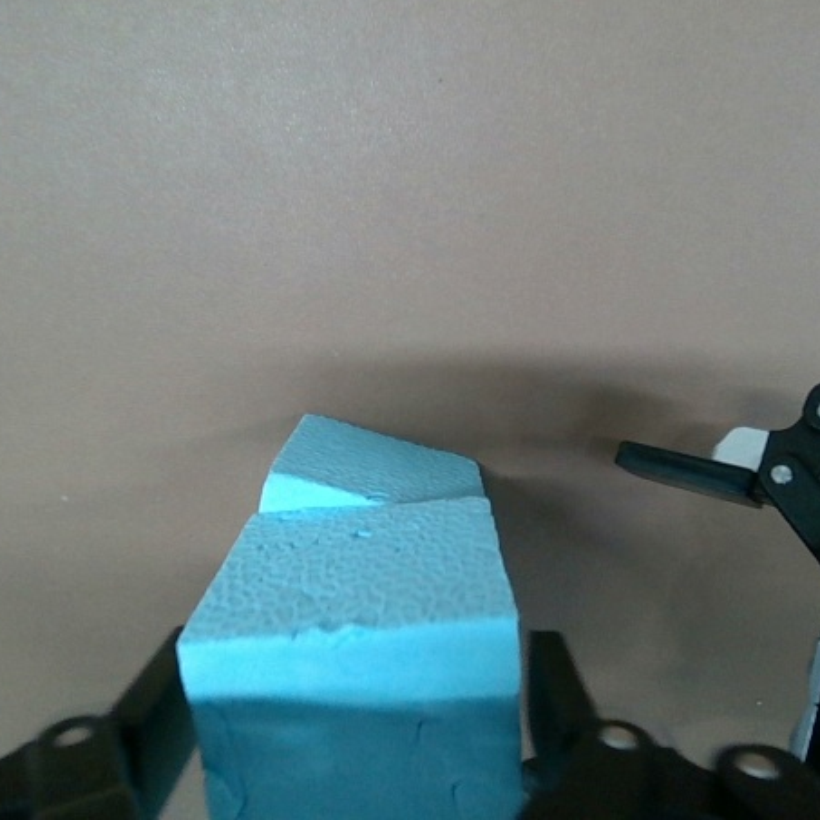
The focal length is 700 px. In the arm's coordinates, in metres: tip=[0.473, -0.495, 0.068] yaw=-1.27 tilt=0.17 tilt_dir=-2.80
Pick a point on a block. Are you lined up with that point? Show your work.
Block: pixel (348, 647)
Spot straight below the gripper: (368, 658)
Error right in the image ≈ 0.000 m
Error up in the image ≈ 0.030 m
Image right, in the arm's axes = (cos(yaw), sin(yaw)) = (cos(-1.27), sin(-1.27)) = (0.296, -0.955)
Image up, in the arm's axes = (-sin(yaw), cos(yaw)) = (0.955, 0.296)
Move = error right · image right + error up · image up = 0.000 · (0.296, -0.955) + 0.030 · (0.955, 0.296) = (0.029, 0.009) m
New position = tip + move = (0.473, -0.495) + (0.029, 0.009) = (0.502, -0.486) m
Length of the move = √(0.029² + 0.009²) = 0.030 m
Lined up (within 0.02 m)? 0.030 ≥ 0.02, so no
